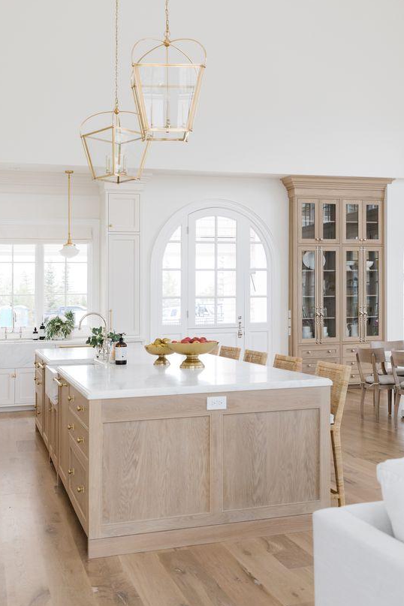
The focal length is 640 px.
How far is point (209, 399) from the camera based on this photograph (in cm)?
354

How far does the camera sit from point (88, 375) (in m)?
4.09

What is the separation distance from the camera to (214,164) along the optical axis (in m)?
8.05

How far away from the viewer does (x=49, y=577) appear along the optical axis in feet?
10.2

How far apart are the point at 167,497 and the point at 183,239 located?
5.32 metres

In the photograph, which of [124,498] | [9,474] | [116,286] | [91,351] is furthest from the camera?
[116,286]

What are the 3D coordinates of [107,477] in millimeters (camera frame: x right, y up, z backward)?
(-490, -905, -3347)

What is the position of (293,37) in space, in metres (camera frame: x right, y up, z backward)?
(1.19, 3.42, -8.30)

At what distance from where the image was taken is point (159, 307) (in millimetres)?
8359

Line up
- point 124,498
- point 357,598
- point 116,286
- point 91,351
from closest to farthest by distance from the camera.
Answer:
point 357,598, point 124,498, point 91,351, point 116,286

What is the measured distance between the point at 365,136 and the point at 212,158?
7.13 feet

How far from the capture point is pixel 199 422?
3.54 m

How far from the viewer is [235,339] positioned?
8.70m

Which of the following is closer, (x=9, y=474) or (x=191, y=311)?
(x=9, y=474)

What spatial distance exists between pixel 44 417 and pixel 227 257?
12.4ft

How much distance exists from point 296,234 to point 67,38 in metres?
3.76

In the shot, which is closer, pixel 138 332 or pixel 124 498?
pixel 124 498

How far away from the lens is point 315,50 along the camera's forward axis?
8.37 m

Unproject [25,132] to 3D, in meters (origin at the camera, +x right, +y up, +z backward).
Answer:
(-2.02, 1.96, -7.38)

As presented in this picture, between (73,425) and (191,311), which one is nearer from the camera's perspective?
(73,425)

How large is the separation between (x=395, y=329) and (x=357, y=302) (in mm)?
711

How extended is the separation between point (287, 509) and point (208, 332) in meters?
4.97

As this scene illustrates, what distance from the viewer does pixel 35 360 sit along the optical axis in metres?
6.65
